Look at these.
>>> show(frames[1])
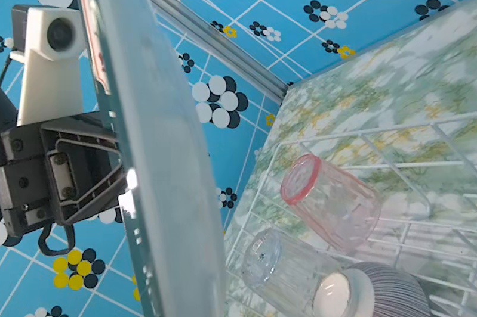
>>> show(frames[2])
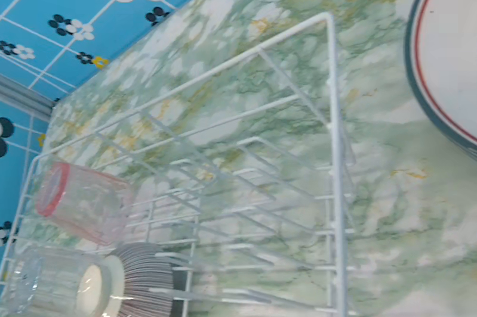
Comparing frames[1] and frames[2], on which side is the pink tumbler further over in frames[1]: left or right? right
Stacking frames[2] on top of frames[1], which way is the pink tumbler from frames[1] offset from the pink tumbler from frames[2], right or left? right
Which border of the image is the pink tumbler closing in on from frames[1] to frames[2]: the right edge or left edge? left edge
